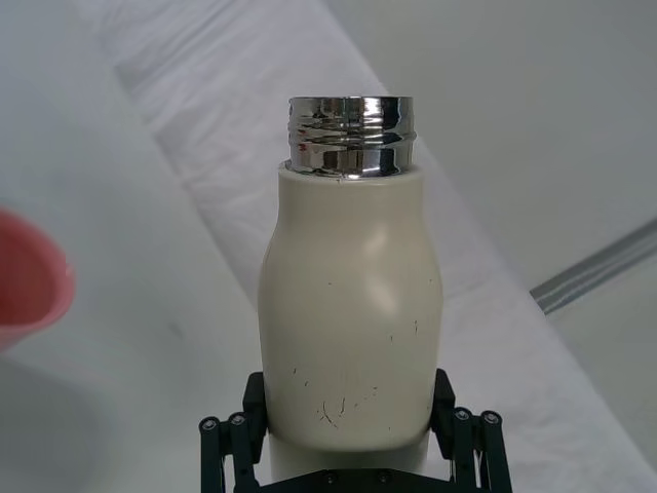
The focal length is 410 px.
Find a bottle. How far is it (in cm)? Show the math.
Position in the image: (350, 295)
Endpoints: (350, 98), (350, 451)
Size in pixels = 451 - 98 = 353 px
Real size ≈ 11.8 cm
Distance from the camera = focal length * real size / size in pixels = 410 * 11.8 / 353 = 13.7 cm
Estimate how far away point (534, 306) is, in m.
0.51
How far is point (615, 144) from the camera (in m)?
0.69
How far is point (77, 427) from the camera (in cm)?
25.1
